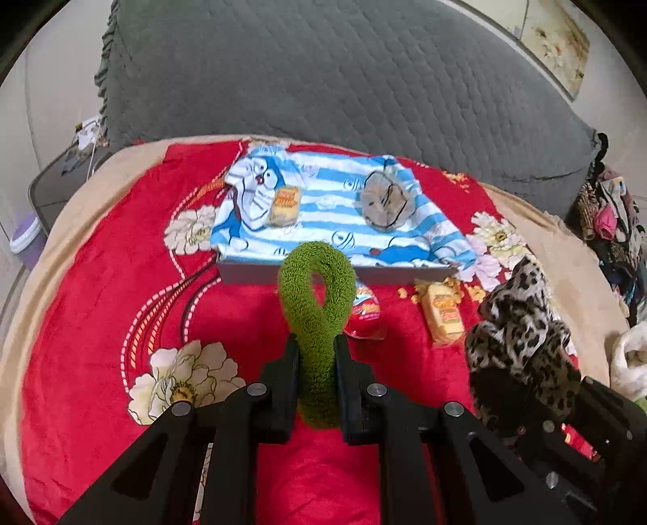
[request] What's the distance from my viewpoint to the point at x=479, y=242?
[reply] 401 mm.
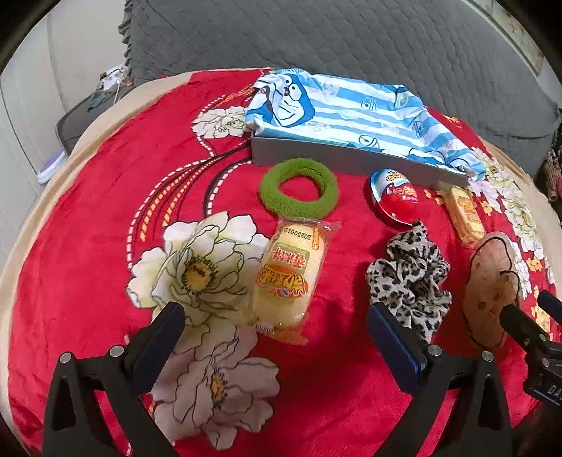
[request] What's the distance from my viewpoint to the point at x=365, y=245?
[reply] 183 mm.
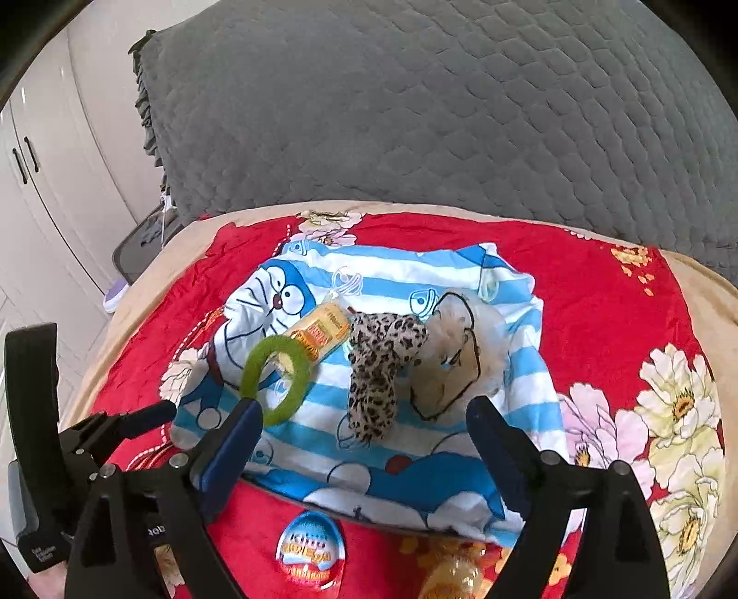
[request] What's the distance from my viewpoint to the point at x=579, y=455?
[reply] 164 mm.
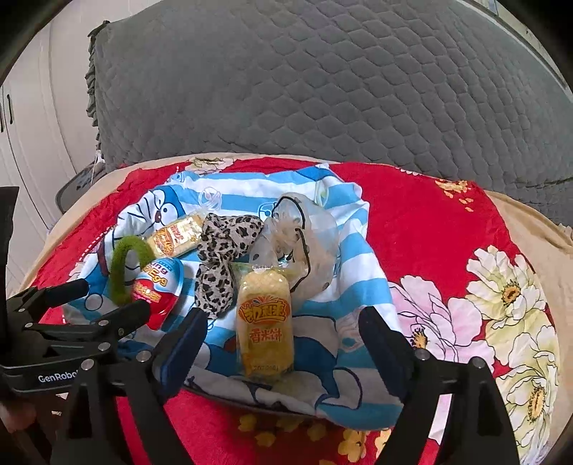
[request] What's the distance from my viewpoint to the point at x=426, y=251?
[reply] 218 mm.
